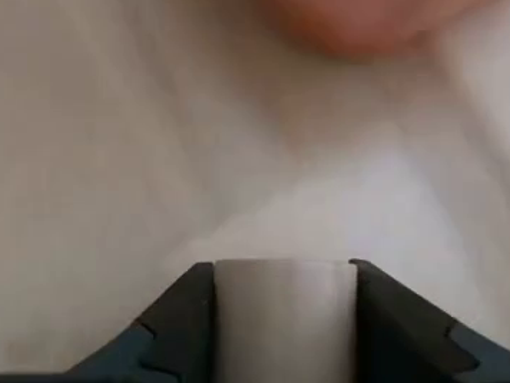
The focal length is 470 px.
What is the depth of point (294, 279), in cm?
8.3
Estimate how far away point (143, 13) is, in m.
0.131
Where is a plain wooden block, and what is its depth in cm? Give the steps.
Position in the image: (282, 333)
Endpoints: (217, 357), (354, 357)
Size in the image = 354 - 217 = 137 px
Real size: about 2.5 cm
Distance from the camera = focal length * real size / size in the image = 470 * 2.5 / 137 = 8.6 cm
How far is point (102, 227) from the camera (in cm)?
11.7
